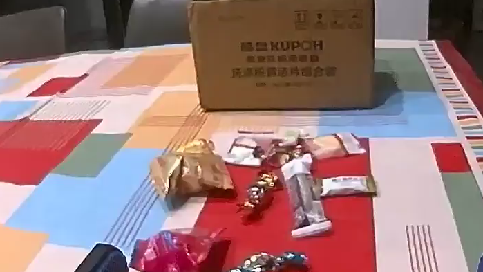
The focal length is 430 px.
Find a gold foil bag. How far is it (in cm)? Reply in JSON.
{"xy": [191, 171], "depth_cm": 39.0}
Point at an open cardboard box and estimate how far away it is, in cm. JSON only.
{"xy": [282, 59], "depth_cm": 52.9}
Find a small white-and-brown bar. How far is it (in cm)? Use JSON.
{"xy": [347, 185], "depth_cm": 39.6}
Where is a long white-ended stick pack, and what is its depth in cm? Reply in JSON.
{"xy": [304, 195], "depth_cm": 37.1}
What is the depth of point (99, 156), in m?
0.480
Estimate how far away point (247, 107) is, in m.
0.566
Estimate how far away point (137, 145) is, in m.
0.500
